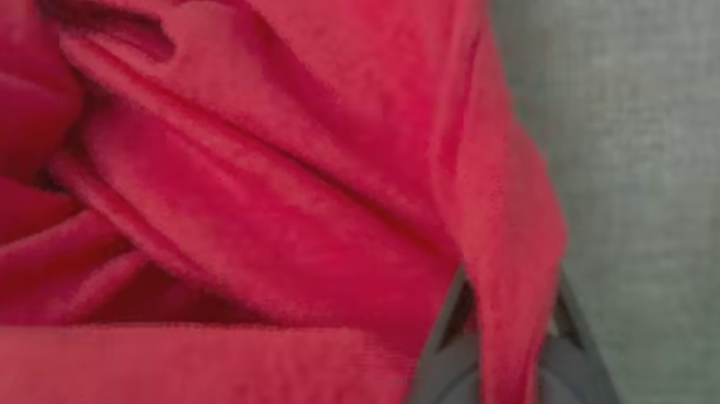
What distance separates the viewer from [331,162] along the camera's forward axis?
132mm

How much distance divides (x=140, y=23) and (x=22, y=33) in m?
0.023

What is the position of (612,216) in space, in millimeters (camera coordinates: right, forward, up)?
(51, 120, -3)

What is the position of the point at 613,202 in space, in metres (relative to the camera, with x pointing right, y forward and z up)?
(0.052, 0.120, 0.000)

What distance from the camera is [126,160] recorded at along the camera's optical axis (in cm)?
14.8

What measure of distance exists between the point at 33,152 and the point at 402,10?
0.087 meters

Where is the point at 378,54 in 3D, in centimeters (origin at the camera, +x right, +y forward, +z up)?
(0.4, 12.9, 3.0)

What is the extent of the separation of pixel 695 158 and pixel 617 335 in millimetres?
40

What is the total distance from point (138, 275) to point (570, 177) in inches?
3.76

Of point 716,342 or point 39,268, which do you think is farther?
point 39,268

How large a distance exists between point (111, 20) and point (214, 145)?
0.130 ft

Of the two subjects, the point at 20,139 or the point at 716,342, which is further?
the point at 20,139

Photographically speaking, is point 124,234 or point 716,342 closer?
point 716,342

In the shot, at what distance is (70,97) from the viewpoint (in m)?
0.153

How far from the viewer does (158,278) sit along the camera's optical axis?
0.147m

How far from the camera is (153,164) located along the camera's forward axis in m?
0.147

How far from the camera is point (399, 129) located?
0.126 m

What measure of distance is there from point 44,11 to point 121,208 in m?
0.049

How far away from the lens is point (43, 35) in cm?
15.1

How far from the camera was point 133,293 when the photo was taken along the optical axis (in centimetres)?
14.3

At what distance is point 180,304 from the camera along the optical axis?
0.475 ft
